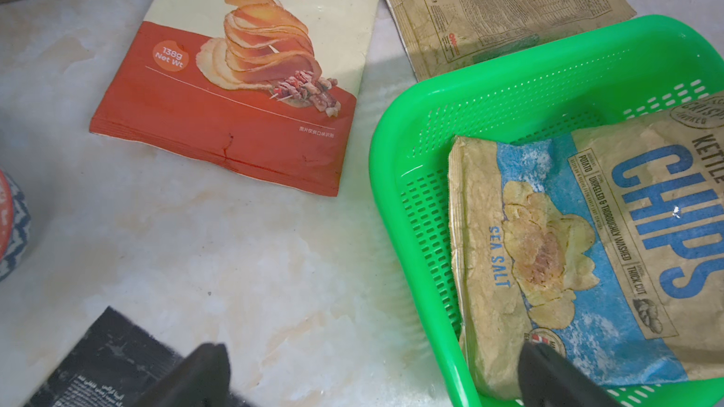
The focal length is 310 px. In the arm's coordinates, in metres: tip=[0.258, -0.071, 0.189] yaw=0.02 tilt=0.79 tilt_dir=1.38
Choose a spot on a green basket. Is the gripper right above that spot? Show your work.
Green basket: pixel (622, 71)
Spot straight below the gripper: (319, 303)
Gap right in the picture ≈ 0.306 m
Gap up in the picture ≈ 0.214 m
Picture right, in the arm's axes = (cos(yaw), sin(yaw)) = (cos(0.02), sin(0.02)) = (1.000, 0.020)
Picture up, in the arm's axes = (-sin(yaw), cos(yaw)) = (-0.020, 1.000)
Move = gap right × picture right + gap up × picture up = 0.306 × (1.000, 0.020) + 0.214 × (-0.020, 1.000) = (0.302, 0.220) m
Target = tip + move = (0.258, -0.071) + (0.302, 0.220) = (0.560, 0.149) m
Distance to move = √(0.302² + 0.220²) = 0.374 m
Lined up (within 0.02 m)? 0.374 ≥ 0.02, so no
